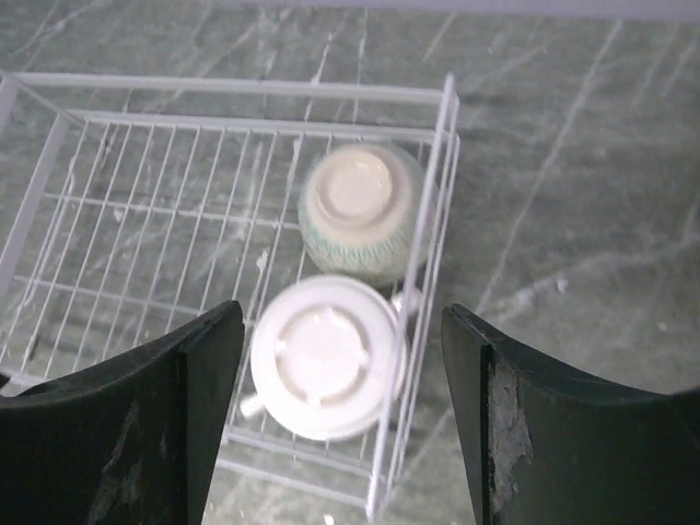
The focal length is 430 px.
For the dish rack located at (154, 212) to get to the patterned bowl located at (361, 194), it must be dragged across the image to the right.
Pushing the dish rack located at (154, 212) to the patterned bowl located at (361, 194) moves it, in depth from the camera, closer
